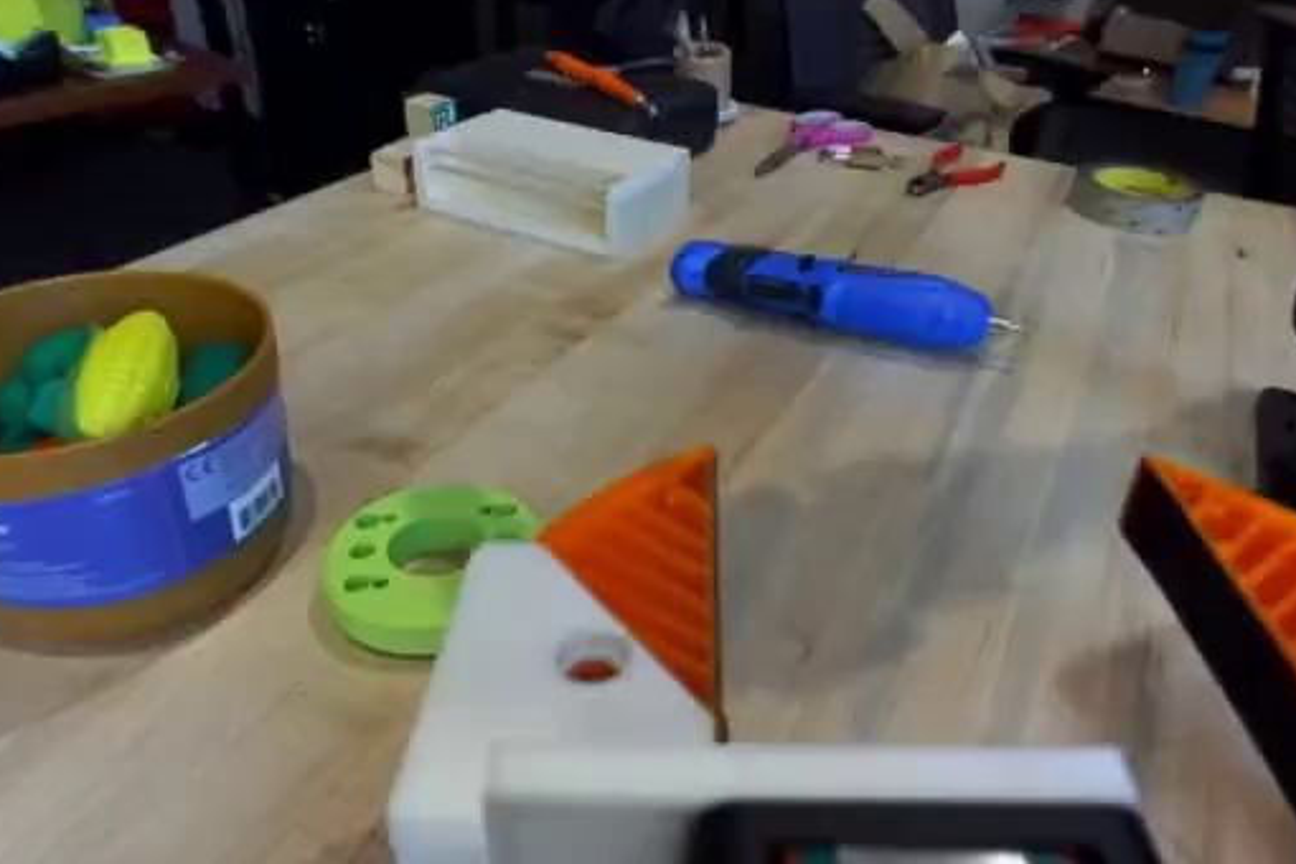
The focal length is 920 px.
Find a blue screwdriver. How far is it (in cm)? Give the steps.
Pixel: (898, 306)
Edge pixels: (671, 267), (991, 323)
Apparent size = sqrt((991 - 671)^2 + (323 - 267)^2) = 325 px
Physical size ≈ 20.5 cm
Distance from the camera = focal length * physical size / apparent size = 920 * 20.5 / 325 = 58.0 cm
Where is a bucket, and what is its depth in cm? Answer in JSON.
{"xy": [100, 537], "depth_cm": 31.7}
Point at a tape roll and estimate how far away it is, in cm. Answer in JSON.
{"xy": [1134, 199], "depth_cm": 76.2}
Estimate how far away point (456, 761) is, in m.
0.116
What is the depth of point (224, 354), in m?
0.393
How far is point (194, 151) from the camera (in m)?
3.298
